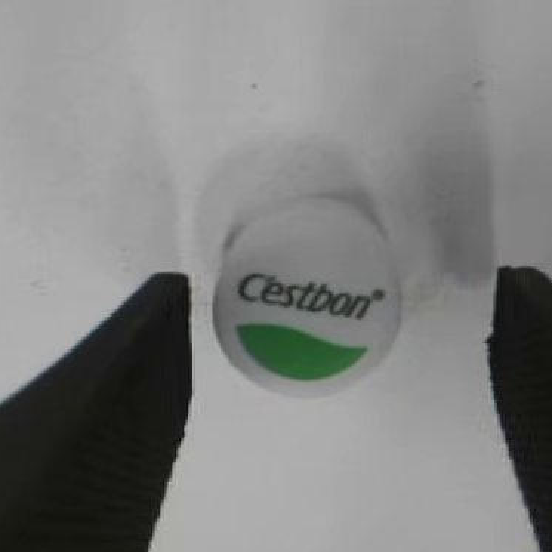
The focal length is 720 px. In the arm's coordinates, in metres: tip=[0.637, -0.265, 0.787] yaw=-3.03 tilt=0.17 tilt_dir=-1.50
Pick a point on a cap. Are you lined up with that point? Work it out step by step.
Cap: pixel (302, 312)
Where the gripper would land: (346, 326)
Error right in the picture: about -0.007 m
Error up in the picture: about 0.008 m
Picture right, in the arm's axes = (cos(yaw), sin(yaw)) = (cos(-3.03), sin(-3.03)) = (-0.994, -0.111)
Picture up, in the arm's axes = (-sin(yaw), cos(yaw)) = (0.111, -0.994)
Move = error right * picture right + error up * picture up = -0.007 * (-0.994, -0.111) + 0.008 * (0.111, -0.994) = (0.008, -0.007) m
Goal = tip + move = (0.637, -0.265) + (0.008, -0.007) = (0.645, -0.272) m
Length of the move = sqrt(0.008^2 + (-0.007)^2) = 0.011 m
Lined up (within 0.02 m)? 0.011 < 0.02, so yes
